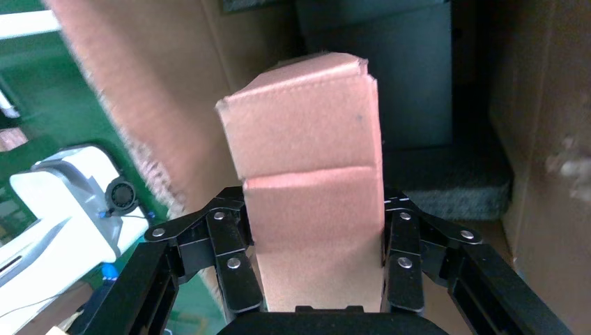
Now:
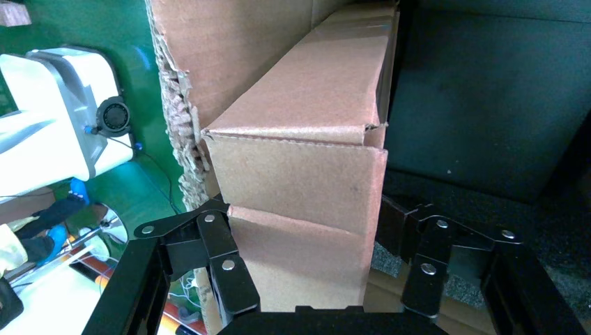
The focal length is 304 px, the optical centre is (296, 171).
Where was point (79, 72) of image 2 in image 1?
[80, 167]
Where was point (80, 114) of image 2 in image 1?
[91, 204]
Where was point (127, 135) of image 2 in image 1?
[138, 208]
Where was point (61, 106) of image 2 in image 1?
[74, 202]
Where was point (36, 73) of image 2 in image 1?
[44, 181]
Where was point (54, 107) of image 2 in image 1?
[67, 205]
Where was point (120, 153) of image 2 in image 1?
[137, 226]
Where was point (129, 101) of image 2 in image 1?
[130, 178]
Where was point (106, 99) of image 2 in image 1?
[110, 182]
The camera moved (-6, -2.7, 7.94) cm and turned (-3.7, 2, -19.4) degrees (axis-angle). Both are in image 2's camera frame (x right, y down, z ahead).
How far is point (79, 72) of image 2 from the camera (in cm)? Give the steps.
Match in image 1: (80, 167)
Lens distortion: small
Corrected for the turn = (80, 167) rotated by (3.7, -2, 19.4) degrees = (79, 71)
Disparity in y = 71 - 72 = -1 px, too small to triangulate
Estimated depth ≈ 135.7 cm
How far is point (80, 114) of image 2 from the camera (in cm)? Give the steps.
Match in image 1: (91, 204)
Lens distortion: small
Corrected for the turn = (91, 204) rotated by (3.7, -2, 19.4) degrees = (79, 112)
Disparity in y = 112 - 114 = -2 px, too small to triangulate
Estimated depth ≈ 138.9 cm
